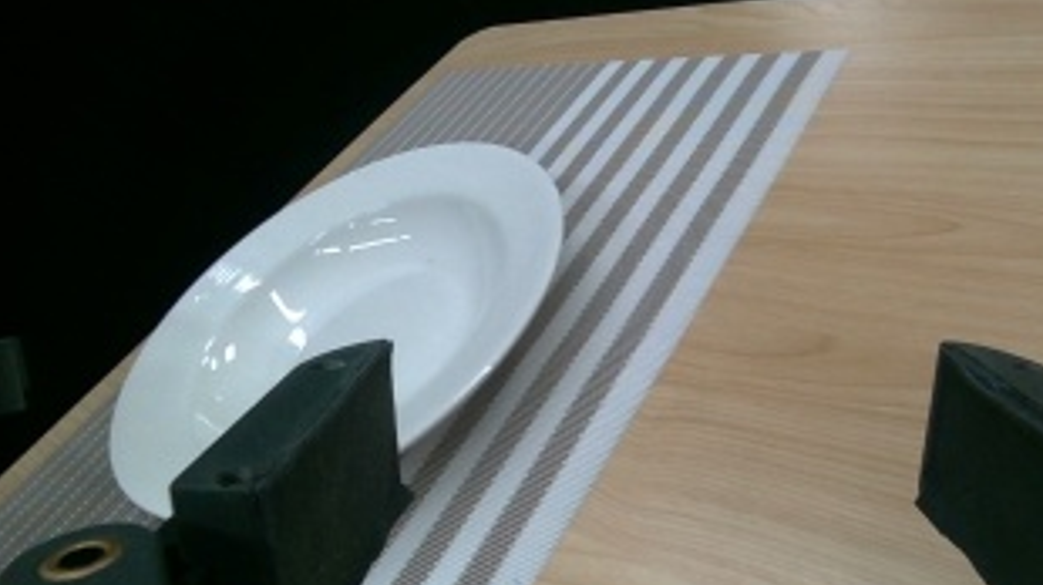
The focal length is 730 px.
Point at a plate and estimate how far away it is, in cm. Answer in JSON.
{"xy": [405, 257], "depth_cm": 36.1}
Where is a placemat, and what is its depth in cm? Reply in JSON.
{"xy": [657, 136], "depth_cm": 37.1}
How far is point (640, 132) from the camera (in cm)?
37.9
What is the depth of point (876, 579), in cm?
18.9
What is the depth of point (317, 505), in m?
0.075
